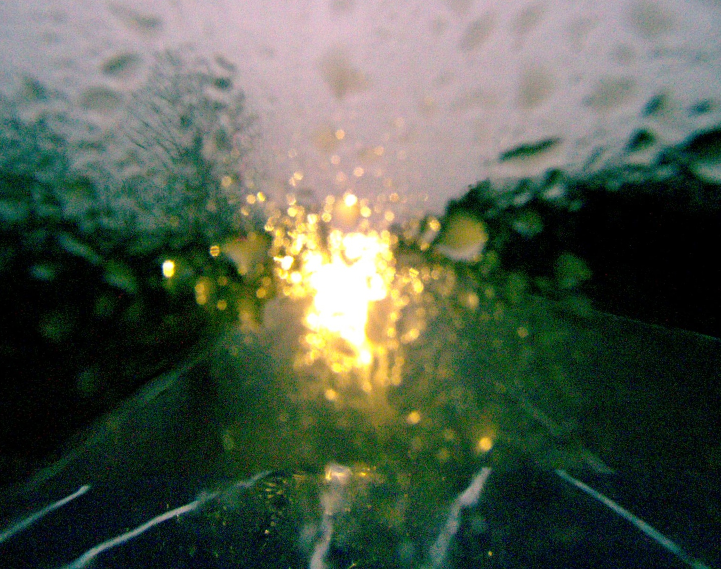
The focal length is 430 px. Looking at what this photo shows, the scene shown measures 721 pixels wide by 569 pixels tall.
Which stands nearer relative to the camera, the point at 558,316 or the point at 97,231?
the point at 558,316

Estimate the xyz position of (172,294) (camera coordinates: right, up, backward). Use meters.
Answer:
(-6.67, -0.36, -15.00)

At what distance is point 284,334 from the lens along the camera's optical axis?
8589 millimetres

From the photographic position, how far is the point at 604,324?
943cm

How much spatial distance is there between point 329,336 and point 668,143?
14402 mm

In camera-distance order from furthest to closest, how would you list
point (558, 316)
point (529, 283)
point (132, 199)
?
point (132, 199)
point (529, 283)
point (558, 316)

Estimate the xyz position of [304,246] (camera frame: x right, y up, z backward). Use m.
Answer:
(-8.09, 5.45, -60.93)

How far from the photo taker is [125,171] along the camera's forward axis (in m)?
66.4

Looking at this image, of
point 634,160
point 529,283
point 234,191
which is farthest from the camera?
point 234,191

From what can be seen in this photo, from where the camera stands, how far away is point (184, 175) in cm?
2653

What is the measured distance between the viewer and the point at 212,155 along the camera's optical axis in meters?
24.7

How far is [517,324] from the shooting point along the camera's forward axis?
9.34 meters

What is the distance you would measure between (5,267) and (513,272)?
144ft

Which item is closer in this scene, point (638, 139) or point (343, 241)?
point (638, 139)

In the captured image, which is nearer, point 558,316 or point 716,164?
point 558,316

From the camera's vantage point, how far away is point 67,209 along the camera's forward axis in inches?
2352

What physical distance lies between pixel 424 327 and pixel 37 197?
48.1 m

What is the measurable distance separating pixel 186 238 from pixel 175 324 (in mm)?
16260

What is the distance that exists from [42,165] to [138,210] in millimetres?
38903

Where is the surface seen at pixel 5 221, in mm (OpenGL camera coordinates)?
(-37184, 6601, -42962)

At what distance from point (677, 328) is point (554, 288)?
8.87 meters

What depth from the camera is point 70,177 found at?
2416 inches

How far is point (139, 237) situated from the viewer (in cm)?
7158
